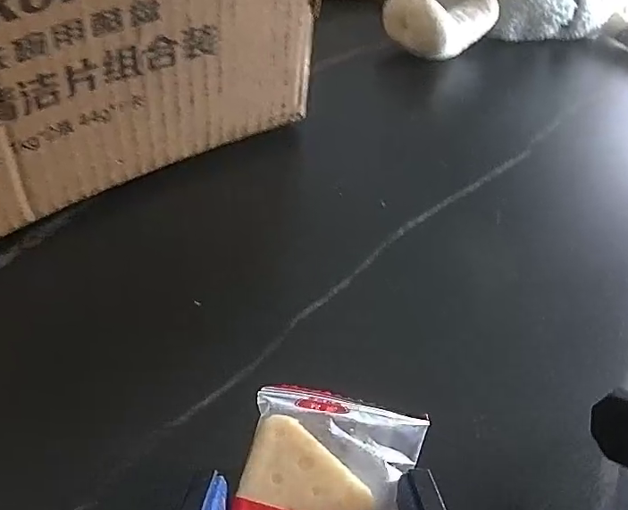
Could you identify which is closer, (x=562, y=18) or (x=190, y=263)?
(x=190, y=263)

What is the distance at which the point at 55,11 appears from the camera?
5.80 inches

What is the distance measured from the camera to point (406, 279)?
19.0 centimetres

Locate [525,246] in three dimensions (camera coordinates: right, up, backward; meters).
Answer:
(0.084, 0.006, -0.208)

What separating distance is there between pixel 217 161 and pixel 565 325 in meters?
0.154

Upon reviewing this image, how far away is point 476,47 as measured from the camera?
35.3 centimetres

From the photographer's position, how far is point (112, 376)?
0.154 meters

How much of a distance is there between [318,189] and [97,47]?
102mm

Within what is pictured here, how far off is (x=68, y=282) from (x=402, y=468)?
0.128m

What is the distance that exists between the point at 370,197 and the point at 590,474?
133mm

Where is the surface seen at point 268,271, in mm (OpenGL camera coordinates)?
(-16, -6, -188)

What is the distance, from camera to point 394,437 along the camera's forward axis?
4.99 inches

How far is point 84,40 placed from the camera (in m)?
0.161

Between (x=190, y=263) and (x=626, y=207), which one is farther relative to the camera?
(x=626, y=207)

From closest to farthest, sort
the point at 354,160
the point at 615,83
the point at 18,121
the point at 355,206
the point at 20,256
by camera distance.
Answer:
the point at 18,121, the point at 20,256, the point at 355,206, the point at 354,160, the point at 615,83

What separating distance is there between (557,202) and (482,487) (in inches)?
5.75

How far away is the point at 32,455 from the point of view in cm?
13.3

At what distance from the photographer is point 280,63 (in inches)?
8.66

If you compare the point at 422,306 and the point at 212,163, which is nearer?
the point at 422,306

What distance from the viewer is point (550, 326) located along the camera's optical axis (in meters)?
0.181

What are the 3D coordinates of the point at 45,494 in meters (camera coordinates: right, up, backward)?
(-0.074, -0.062, -0.125)

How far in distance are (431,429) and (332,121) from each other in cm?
16.0

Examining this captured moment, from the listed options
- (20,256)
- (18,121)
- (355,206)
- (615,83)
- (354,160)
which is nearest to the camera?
(18,121)
